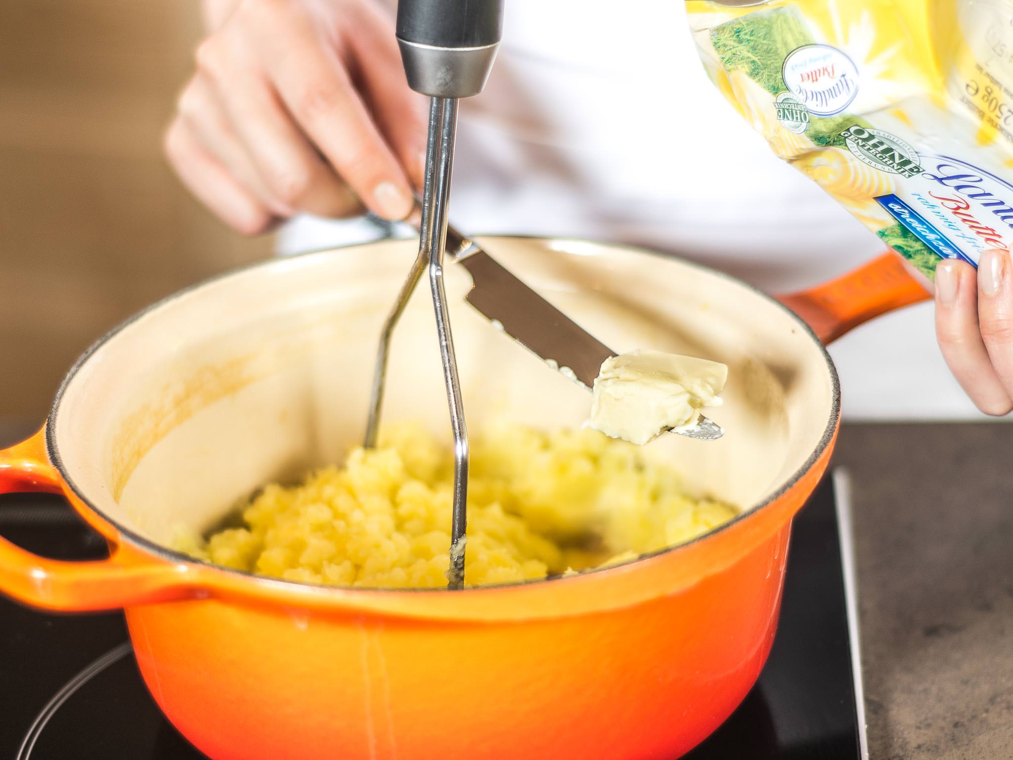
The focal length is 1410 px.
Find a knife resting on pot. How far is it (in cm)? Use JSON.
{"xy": [521, 327], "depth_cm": 41.2}
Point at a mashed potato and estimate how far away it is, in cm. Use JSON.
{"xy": [504, 510], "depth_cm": 46.5}
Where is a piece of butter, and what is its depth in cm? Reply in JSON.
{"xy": [652, 393], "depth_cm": 38.2}
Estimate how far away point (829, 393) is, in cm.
38.1
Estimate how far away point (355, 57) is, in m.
0.52
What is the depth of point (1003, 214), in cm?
37.0
